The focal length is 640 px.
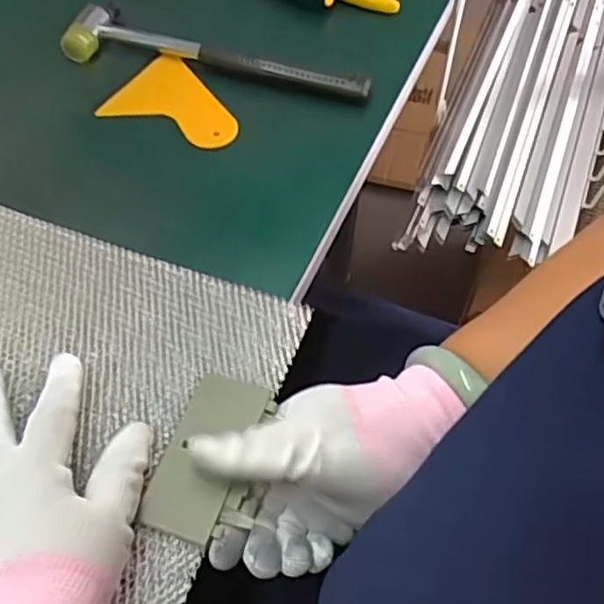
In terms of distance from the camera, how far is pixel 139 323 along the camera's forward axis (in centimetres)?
38.1

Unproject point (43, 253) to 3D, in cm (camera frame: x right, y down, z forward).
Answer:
(-16.0, -3.0, 39.9)

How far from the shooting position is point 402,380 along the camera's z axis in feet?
1.085

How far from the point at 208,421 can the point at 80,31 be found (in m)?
0.329

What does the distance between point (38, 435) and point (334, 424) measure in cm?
14.1

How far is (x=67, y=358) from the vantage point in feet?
1.159

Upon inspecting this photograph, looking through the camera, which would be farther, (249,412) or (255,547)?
(249,412)

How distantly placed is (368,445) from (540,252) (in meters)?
0.397

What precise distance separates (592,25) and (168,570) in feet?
2.641

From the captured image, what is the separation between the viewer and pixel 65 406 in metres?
0.324

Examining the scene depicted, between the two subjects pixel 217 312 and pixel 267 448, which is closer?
pixel 267 448

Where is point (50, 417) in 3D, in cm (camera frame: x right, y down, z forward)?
(-12.3, 5.7, 31.6)

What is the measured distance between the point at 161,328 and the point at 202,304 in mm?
28

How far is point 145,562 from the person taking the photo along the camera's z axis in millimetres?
307

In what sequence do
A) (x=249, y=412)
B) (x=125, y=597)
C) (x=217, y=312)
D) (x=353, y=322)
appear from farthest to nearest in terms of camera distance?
(x=353, y=322) → (x=217, y=312) → (x=249, y=412) → (x=125, y=597)

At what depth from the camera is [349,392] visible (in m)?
0.331

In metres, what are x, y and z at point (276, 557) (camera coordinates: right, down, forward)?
(-0.012, 0.120, 0.304)

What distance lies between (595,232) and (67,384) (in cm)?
28.7

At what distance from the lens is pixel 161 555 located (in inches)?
12.12

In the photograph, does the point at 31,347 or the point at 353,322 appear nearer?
the point at 31,347

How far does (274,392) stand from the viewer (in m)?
0.350

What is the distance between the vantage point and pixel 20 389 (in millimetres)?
355

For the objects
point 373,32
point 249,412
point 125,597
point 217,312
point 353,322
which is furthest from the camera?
point 373,32
